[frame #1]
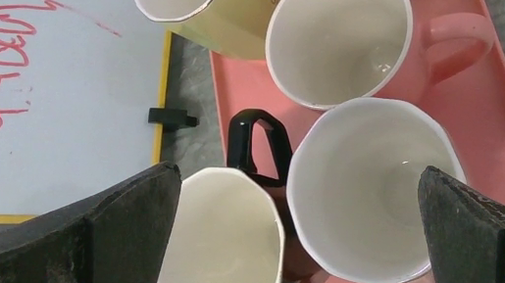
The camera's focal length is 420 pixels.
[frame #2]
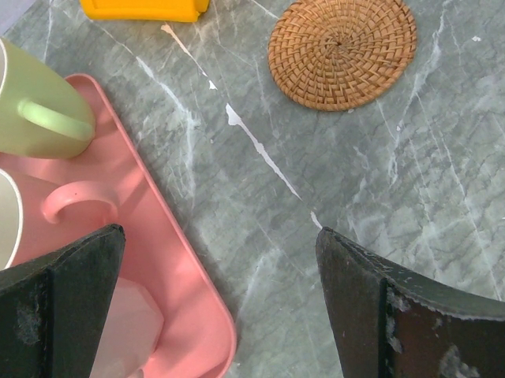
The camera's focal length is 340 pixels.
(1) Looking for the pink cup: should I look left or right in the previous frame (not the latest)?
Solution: right
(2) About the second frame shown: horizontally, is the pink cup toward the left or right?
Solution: left
